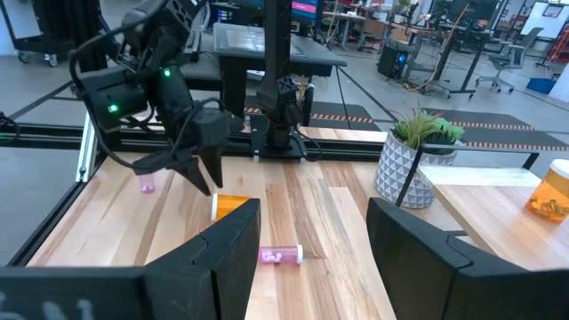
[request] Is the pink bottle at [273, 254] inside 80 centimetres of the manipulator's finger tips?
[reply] yep
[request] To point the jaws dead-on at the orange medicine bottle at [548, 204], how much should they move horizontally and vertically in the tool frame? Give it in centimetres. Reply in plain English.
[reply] You'd move 30.2 centimetres right and 11.7 centimetres down.
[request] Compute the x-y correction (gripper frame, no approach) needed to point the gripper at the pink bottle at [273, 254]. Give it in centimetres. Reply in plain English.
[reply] Move the gripper 3.6 centimetres left and 22.3 centimetres down.
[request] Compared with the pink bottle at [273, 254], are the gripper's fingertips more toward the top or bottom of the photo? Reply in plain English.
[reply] The gripper's fingertips are closer to the top edge than the pink bottle at [273, 254].
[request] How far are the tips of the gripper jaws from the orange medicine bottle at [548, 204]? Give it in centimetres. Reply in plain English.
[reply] Something like 38.8 centimetres.
